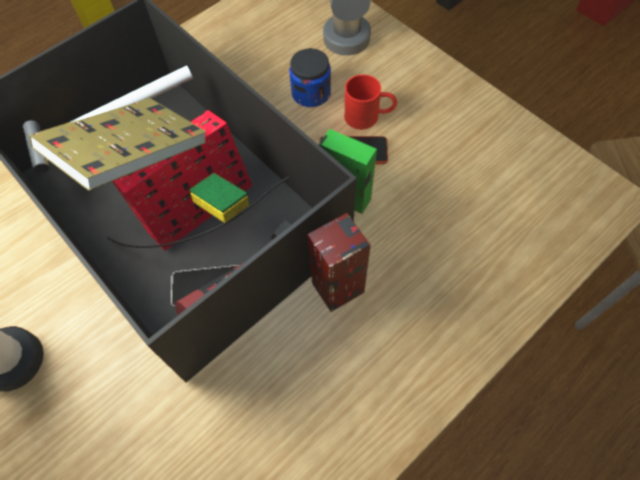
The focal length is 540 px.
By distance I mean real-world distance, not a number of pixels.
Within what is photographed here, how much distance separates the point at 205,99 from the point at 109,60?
0.668 ft

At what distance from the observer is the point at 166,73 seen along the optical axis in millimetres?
1244

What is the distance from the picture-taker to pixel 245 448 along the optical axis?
88.7 centimetres

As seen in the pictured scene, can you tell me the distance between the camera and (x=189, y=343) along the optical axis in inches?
32.96

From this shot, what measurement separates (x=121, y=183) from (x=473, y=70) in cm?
184.1

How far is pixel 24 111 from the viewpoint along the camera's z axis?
1057mm

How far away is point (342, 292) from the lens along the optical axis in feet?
3.079

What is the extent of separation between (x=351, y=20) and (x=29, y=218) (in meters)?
0.799

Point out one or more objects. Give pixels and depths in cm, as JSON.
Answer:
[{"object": "sponge", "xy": [219, 197], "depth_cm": 90.5}]

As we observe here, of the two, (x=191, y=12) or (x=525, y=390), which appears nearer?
(x=525, y=390)

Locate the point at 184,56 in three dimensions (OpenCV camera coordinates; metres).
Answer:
(-0.274, -0.372, 1.104)

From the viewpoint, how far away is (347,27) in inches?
48.81

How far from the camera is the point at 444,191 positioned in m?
1.107

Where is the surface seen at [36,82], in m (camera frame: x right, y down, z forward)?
(-0.538, -0.299, 1.034)

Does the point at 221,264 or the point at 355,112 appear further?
the point at 355,112

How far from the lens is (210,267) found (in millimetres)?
1036

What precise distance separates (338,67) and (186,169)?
49.5 centimetres

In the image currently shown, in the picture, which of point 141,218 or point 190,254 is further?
point 190,254
